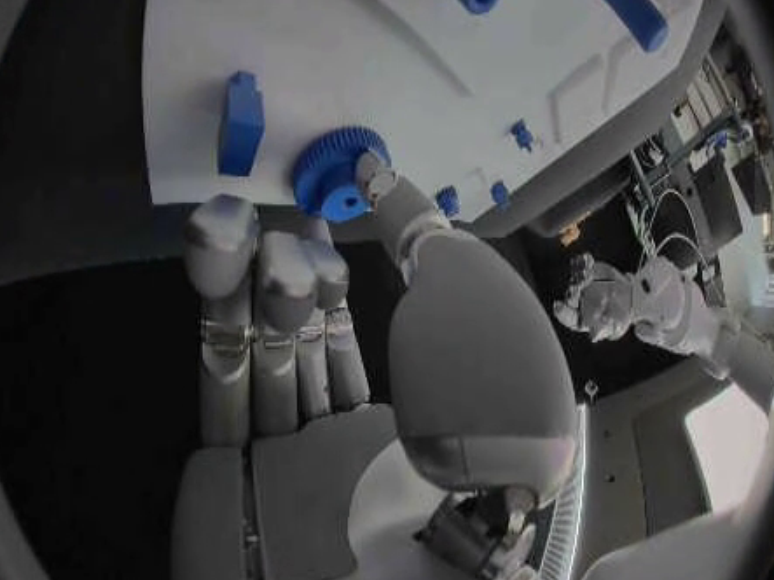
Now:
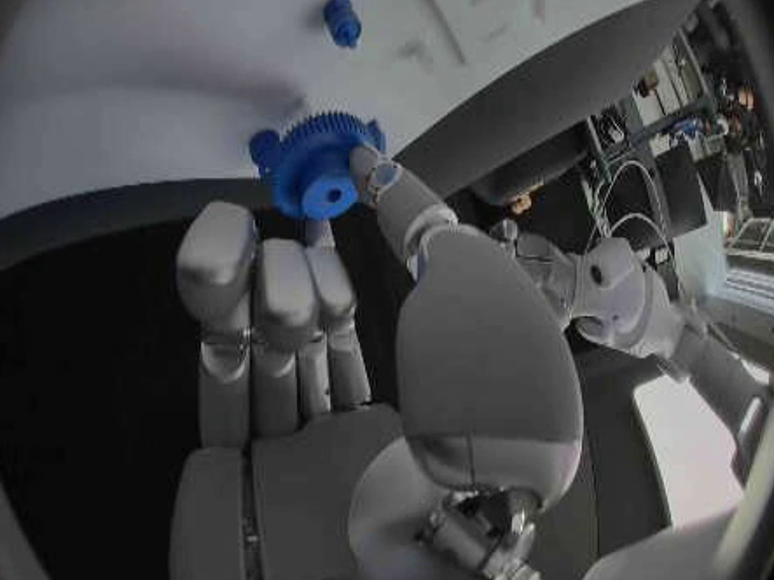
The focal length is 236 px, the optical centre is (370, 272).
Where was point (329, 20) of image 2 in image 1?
[515, 134]
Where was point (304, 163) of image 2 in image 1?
moved
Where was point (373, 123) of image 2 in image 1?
[500, 183]
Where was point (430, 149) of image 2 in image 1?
[516, 196]
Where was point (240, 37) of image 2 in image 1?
[475, 135]
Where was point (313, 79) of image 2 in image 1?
[488, 159]
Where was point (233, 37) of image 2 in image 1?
[472, 134]
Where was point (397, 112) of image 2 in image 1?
[513, 176]
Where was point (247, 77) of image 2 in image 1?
[463, 155]
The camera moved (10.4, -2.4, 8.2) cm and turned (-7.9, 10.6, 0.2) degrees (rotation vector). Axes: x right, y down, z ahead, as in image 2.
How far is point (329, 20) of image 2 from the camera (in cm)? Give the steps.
Match in image 1: (515, 134)
Lens distortion: too large to triangulate
Depth ≈ 7.9 cm
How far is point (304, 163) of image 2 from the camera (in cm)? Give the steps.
Match in image 1: it moved, so can't triangulate
Depth ≈ 11.0 cm
